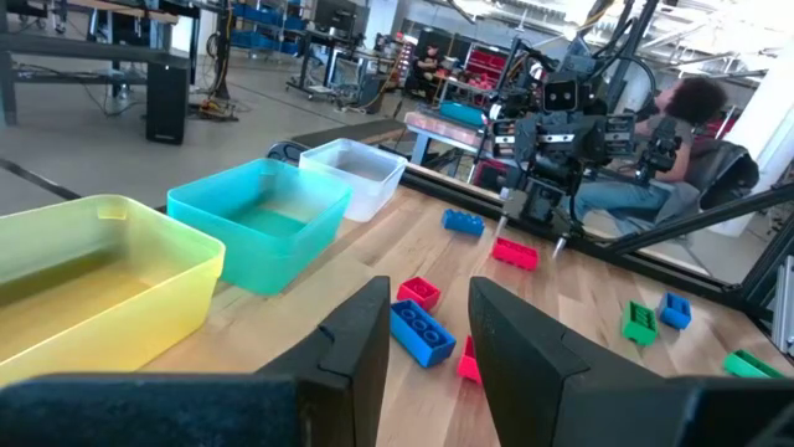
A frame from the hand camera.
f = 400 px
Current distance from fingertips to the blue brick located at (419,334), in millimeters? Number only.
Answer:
253
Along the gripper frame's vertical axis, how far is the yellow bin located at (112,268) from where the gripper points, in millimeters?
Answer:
92 down
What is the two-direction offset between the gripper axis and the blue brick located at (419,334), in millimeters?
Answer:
7 right and 152 down
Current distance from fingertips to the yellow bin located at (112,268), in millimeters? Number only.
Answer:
338
